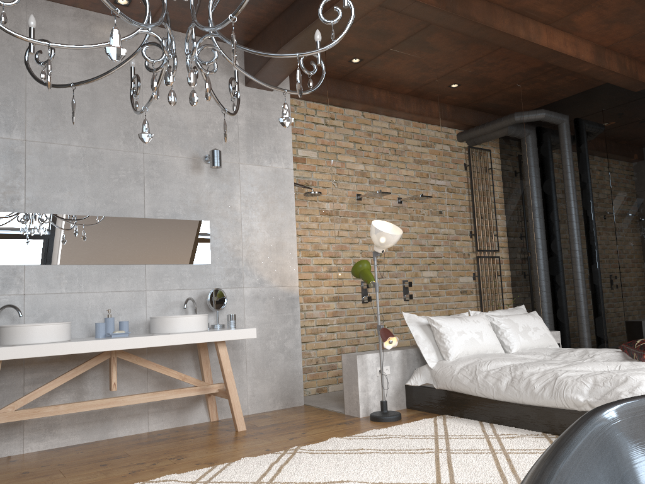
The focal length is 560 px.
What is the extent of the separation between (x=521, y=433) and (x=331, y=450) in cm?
127

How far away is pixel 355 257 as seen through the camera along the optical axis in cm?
492

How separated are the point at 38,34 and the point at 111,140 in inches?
36.3

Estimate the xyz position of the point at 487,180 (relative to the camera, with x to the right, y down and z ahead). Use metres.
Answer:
(1.79, -0.67, 6.06)

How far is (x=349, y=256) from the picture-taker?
4.88m

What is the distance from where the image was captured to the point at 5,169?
4020mm

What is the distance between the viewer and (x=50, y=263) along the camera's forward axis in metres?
4.11

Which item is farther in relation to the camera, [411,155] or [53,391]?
[411,155]

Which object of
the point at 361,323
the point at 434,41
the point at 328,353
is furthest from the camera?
the point at 328,353

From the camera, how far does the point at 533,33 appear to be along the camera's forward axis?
4.99 m

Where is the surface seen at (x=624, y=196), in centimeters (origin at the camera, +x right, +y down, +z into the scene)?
(350, -53, 647)

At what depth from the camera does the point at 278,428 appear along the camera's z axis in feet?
14.0

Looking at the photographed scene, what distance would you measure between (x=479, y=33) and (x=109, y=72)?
339 cm

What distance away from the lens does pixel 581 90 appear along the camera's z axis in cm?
687

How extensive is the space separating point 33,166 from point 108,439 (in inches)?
83.0

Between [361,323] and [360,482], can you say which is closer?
[360,482]

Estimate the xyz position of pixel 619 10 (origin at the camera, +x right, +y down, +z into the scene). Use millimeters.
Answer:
(2621, -2043, 4930)

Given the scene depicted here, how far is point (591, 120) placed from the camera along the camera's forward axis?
682cm

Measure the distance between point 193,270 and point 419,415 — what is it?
2.21 meters

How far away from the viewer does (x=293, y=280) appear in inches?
208

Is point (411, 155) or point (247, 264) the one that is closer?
point (247, 264)

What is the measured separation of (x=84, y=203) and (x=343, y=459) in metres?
2.70

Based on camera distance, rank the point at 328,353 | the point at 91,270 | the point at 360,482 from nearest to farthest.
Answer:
the point at 360,482
the point at 91,270
the point at 328,353
